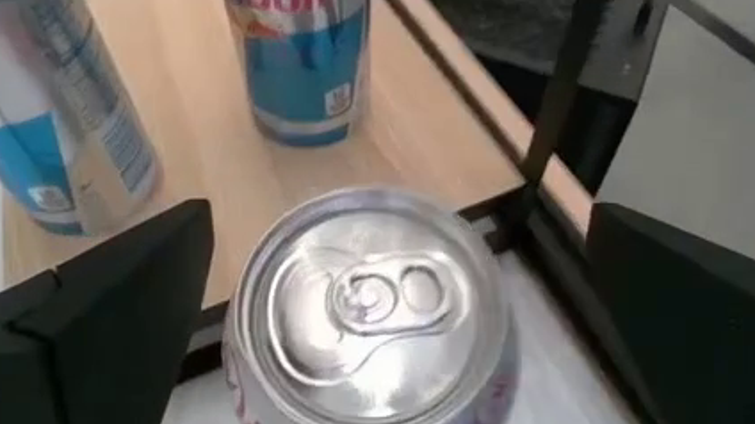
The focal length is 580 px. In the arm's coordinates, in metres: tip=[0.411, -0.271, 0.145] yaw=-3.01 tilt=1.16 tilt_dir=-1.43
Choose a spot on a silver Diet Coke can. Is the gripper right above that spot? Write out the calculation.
Silver Diet Coke can: at (373, 346)
Going straight down, the gripper lands at: (399, 349)
Gap right in the picture ≈ -0.007 m
Gap up in the picture ≈ 0.001 m
Picture right, in the arm's axes = (cos(yaw), sin(yaw)) = (cos(-3.01), sin(-3.01)) = (-0.991, -0.131)
Picture up, in the arm's axes = (-sin(yaw), cos(yaw)) = (0.131, -0.991)
Move = gap right × picture right + gap up × picture up = -0.007 × (-0.991, -0.131) + 0.001 × (0.131, -0.991) = (0.007, 0.000) m
Goal = tip + move = (0.411, -0.271) + (0.007, 0.000) = (0.418, -0.271) m
Length of the move = √(0.007² + 0.000²) = 0.007 m
Lined up (within 0.02 m)? 0.007 < 0.02, so yes
